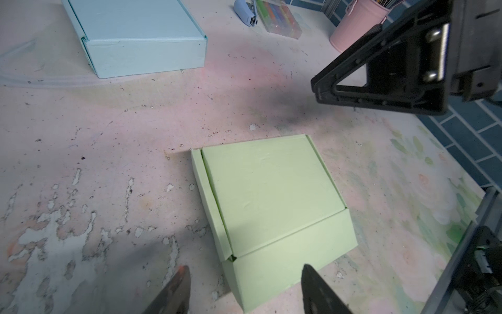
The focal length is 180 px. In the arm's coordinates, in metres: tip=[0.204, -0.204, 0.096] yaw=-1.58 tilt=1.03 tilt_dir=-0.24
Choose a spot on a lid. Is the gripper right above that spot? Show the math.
Lid: pixel (274, 190)
Where the gripper would land: (209, 277)
Error right in the image ≈ 0.052 m
Error up in the image ≈ 0.071 m
Image right, in the arm's axes = (cos(yaw), sin(yaw)) = (cos(-1.58), sin(-1.58)) = (-0.009, -1.000)
Image up, in the arm's axes = (-sin(yaw), cos(yaw)) = (1.000, -0.009)
Move = error right × image right + error up × image up = 0.052 × (-0.009, -1.000) + 0.071 × (1.000, -0.009) = (0.071, -0.053) m
New position = tip + move = (0.204, -0.204) + (0.071, -0.053) = (0.275, -0.257) m
Length of the move = √(0.071² + (-0.053)²) = 0.089 m
Lined up (within 0.02 m)? 0.089 ≥ 0.02, so no
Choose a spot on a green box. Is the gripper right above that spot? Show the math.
Green box: pixel (278, 214)
Where the gripper would land: (209, 277)
Error right in the image ≈ 0.054 m
Error up in the image ≈ 0.048 m
Image right, in the arm's axes = (cos(yaw), sin(yaw)) = (cos(-1.58), sin(-1.58)) = (-0.009, -1.000)
Image up, in the arm's axes = (-sin(yaw), cos(yaw)) = (1.000, -0.009)
Move = error right × image right + error up × image up = 0.054 × (-0.009, -1.000) + 0.048 × (1.000, -0.009) = (0.048, -0.054) m
New position = tip + move = (0.204, -0.204) + (0.048, -0.054) = (0.252, -0.258) m
Length of the move = √(0.048² + (-0.054)²) = 0.072 m
Lined up (within 0.02 m)? 0.072 ≥ 0.02, so no
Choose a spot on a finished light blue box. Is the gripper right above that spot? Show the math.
Finished light blue box: pixel (145, 36)
Where the gripper would land: (209, 277)
Error right in the image ≈ -0.111 m
Error up in the image ≈ 0.247 m
Image right, in the arm's axes = (cos(yaw), sin(yaw)) = (cos(-1.58), sin(-1.58)) = (-0.009, -1.000)
Image up, in the arm's axes = (-sin(yaw), cos(yaw)) = (1.000, -0.009)
Move = error right × image right + error up × image up = -0.111 × (-0.009, -1.000) + 0.247 × (1.000, -0.009) = (0.248, 0.109) m
New position = tip + move = (0.204, -0.204) + (0.248, 0.109) = (0.452, -0.095) m
Length of the move = √(0.248² + 0.109²) = 0.271 m
Lined up (within 0.02 m)? 0.271 ≥ 0.02, so no
